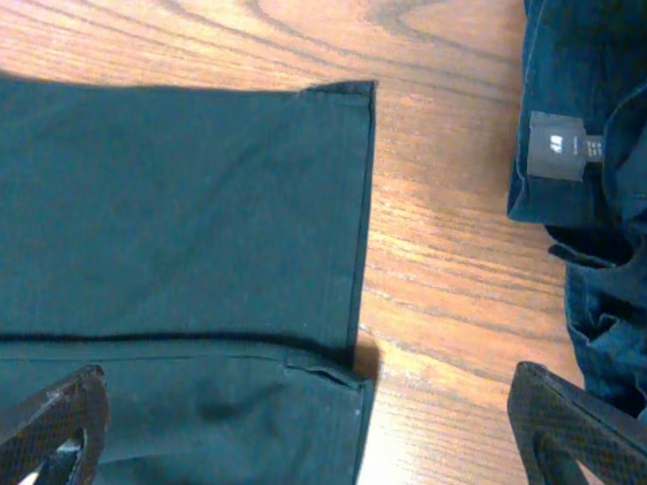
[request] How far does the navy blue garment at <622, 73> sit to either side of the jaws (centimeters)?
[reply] Right by 17.9 cm
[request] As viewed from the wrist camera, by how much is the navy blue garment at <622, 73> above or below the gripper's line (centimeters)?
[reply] Up by 5.6 cm
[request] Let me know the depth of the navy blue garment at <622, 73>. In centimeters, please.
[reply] 24.6 cm
